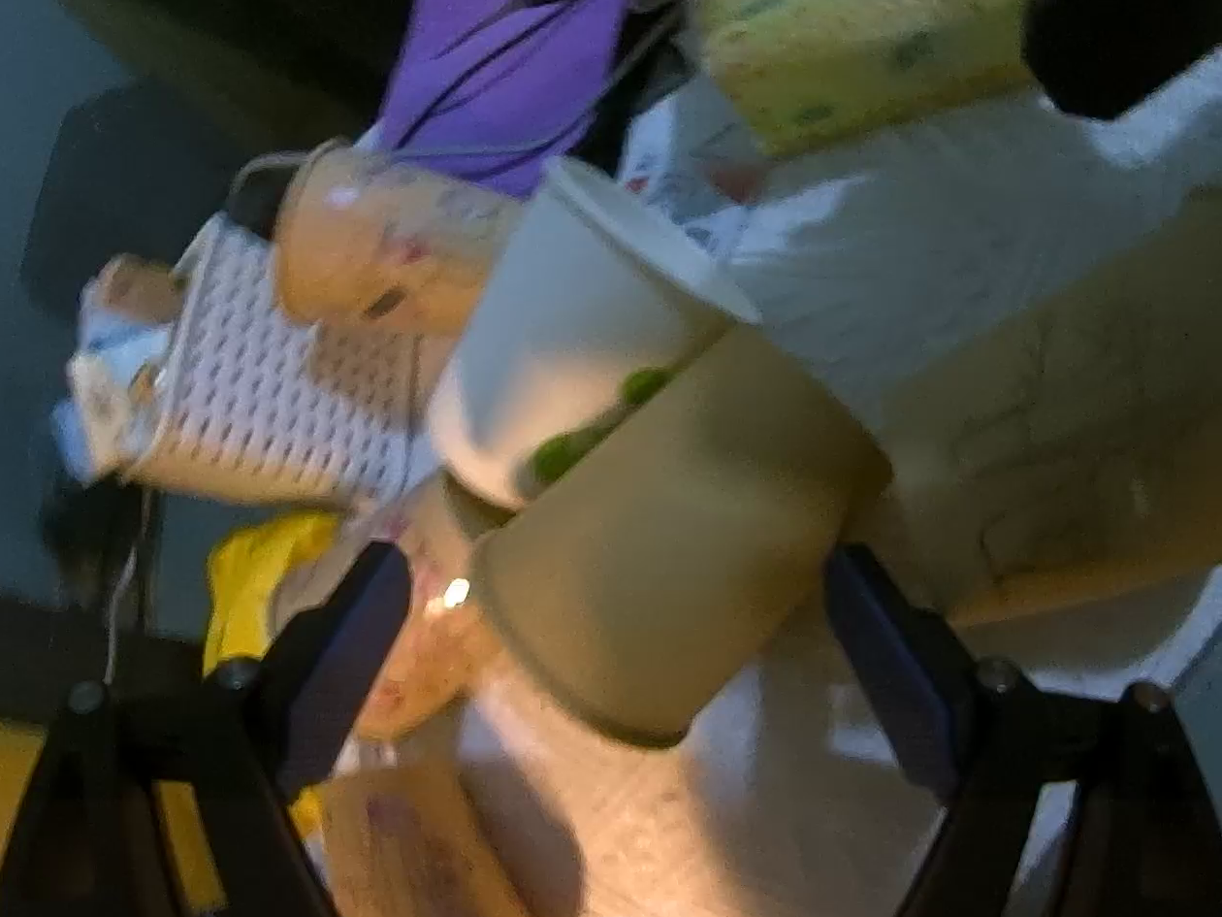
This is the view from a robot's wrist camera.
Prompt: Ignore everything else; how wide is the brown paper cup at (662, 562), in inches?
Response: 2.1 inches

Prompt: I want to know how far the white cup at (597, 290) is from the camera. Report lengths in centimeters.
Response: 13.6 centimeters

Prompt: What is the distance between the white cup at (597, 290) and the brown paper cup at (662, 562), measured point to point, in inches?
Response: 2.5 inches

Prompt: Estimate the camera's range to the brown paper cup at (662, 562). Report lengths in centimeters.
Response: 10.7 centimeters

